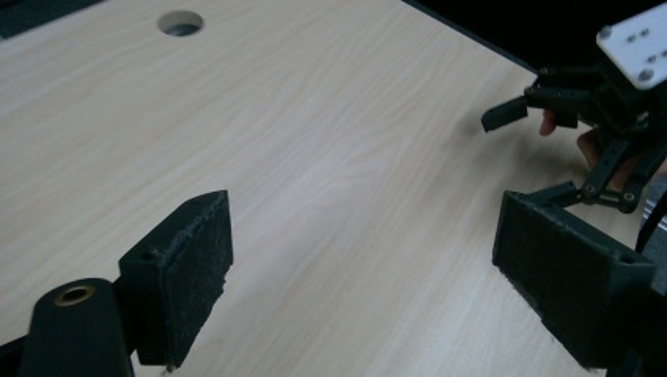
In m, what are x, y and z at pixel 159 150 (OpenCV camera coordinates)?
(-0.153, -0.034, 0.298)

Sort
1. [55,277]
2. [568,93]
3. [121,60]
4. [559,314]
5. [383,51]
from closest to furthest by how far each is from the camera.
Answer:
[559,314], [55,277], [568,93], [121,60], [383,51]

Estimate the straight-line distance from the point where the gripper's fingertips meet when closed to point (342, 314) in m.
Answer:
0.159

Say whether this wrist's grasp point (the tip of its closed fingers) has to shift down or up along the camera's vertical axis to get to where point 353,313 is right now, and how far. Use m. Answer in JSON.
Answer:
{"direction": "down", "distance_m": 0.084}

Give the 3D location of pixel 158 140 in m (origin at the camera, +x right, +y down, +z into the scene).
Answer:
(-0.157, -0.043, 0.303)

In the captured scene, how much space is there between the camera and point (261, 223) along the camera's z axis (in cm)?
27.6

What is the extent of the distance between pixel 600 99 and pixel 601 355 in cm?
27.7

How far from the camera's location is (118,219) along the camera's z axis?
0.262 m

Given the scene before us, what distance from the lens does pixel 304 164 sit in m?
0.311

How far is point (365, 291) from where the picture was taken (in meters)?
0.259

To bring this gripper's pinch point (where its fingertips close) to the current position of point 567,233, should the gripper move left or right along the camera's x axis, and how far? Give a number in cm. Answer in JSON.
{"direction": "right", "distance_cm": 4.1}

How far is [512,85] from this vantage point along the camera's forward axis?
1.344 ft

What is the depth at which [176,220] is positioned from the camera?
0.078m

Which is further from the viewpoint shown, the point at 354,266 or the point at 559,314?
the point at 354,266

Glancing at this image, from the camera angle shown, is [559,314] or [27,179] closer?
[559,314]

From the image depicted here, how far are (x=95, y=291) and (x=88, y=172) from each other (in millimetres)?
270

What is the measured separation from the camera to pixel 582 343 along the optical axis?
69 mm

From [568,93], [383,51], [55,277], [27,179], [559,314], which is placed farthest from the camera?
[383,51]

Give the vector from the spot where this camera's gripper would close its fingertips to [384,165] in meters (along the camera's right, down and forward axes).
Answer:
(0.038, -0.029, 0.210)

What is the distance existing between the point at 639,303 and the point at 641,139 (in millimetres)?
269

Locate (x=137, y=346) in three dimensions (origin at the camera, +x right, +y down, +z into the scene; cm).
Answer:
(-3.9, 3.1, 6.7)

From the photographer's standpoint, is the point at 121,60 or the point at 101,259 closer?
the point at 101,259

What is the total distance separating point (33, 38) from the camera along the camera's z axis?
344 mm

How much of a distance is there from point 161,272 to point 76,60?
382 millimetres

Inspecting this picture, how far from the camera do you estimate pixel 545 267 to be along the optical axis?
7.9 centimetres

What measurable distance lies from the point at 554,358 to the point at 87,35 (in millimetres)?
523

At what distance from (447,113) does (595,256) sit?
1.072 ft
